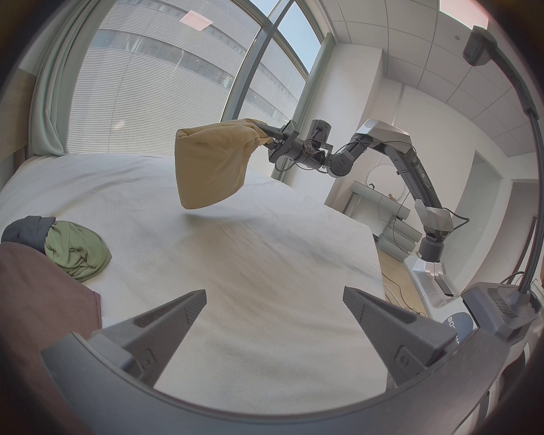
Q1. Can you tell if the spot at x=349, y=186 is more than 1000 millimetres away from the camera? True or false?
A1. true

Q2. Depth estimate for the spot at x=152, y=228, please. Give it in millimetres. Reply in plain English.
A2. In this image, the depth of the spot at x=152, y=228 is roughly 262 millimetres.

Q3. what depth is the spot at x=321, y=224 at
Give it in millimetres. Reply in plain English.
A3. In camera coordinates, the spot at x=321, y=224 has a depth of 674 millimetres.

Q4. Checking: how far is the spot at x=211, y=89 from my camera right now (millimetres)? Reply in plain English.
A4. The distance from the camera to the spot at x=211, y=89 is 993 millimetres.

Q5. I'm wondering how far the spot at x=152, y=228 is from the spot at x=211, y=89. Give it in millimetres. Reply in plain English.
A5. Measured point to point, the spot at x=211, y=89 and the spot at x=152, y=228 are 1417 millimetres apart.

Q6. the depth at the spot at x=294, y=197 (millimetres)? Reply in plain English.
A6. Looking through the camera, the spot at x=294, y=197 is about 994 millimetres away.

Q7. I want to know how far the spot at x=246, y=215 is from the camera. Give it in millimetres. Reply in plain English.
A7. In this image, the depth of the spot at x=246, y=215 is roughly 481 millimetres.

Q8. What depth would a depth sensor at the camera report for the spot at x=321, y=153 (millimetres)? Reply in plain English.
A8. In this image, the depth of the spot at x=321, y=153 is roughly 371 millimetres.

